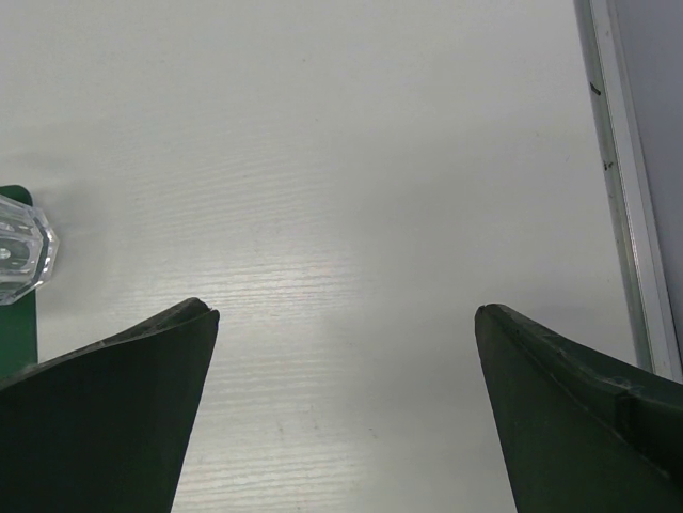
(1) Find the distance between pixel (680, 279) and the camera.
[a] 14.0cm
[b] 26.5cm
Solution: [b] 26.5cm
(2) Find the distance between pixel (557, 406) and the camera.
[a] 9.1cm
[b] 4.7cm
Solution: [a] 9.1cm
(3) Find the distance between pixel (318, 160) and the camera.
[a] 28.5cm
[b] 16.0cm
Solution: [a] 28.5cm
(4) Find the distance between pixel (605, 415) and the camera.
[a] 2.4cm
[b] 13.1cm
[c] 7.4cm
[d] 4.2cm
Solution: [c] 7.4cm
